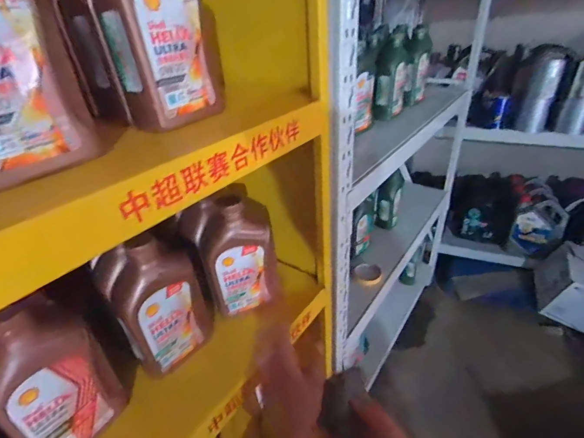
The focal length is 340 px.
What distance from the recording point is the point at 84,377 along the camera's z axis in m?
0.423

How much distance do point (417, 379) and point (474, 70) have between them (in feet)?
4.075

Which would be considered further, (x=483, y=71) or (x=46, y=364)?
(x=483, y=71)

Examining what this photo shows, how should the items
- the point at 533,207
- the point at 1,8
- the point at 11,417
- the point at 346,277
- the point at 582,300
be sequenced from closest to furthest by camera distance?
the point at 1,8
the point at 11,417
the point at 346,277
the point at 582,300
the point at 533,207

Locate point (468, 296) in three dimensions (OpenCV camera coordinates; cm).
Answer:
(90.5, 39.9, 176.2)

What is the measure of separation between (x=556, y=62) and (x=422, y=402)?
141.9 centimetres

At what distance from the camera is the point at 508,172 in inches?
73.07

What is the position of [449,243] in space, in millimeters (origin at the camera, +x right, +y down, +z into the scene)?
(828, 128, 1809)

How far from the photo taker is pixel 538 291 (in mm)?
1732

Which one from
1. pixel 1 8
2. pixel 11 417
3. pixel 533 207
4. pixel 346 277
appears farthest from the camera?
pixel 533 207

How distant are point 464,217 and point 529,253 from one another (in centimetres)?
35.3

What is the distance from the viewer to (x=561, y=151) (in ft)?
5.235

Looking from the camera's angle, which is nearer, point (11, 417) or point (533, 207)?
point (11, 417)

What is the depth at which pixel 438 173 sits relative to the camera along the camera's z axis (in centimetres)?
235.0

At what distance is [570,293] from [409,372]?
0.756 meters

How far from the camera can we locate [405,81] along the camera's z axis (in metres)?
1.033

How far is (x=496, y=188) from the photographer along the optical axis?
1.867 metres

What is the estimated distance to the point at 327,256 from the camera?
63.8 cm

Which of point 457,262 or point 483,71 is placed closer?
point 483,71

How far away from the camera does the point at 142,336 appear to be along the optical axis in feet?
1.543

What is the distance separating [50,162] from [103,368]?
29.5 centimetres

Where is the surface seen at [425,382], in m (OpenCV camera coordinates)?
(0.539, 0.662, 1.389)

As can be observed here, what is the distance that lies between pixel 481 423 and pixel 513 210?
1067mm
